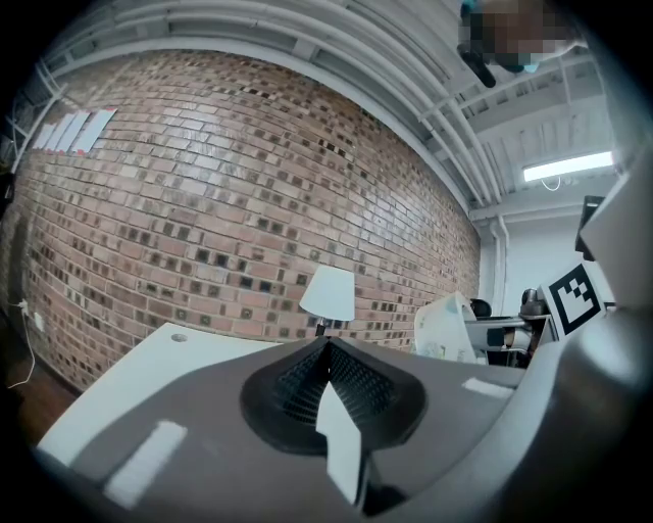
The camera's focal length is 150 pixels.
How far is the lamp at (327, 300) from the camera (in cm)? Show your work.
Real size ≈ 18.5 cm
Edge pixels: (301, 300), (354, 300)
Size in the image = 354 - 301 = 53 px
Depth = focal length · real size / size in the image = 150 · 18.5 / 53 = 52.4 cm
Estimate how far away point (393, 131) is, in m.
1.011
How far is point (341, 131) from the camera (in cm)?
77.0
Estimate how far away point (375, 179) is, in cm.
86.7
